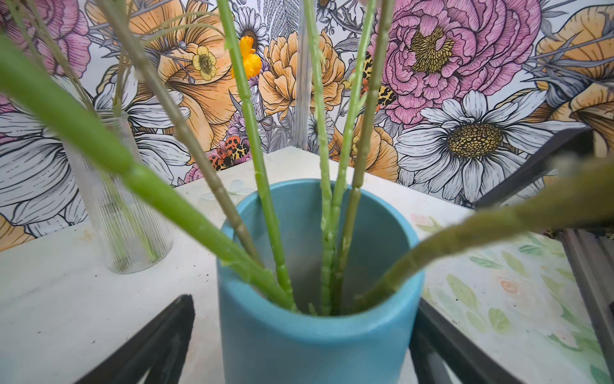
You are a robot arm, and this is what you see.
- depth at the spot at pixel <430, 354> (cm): 8.2
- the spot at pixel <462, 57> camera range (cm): 48.3
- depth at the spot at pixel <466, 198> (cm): 56.5
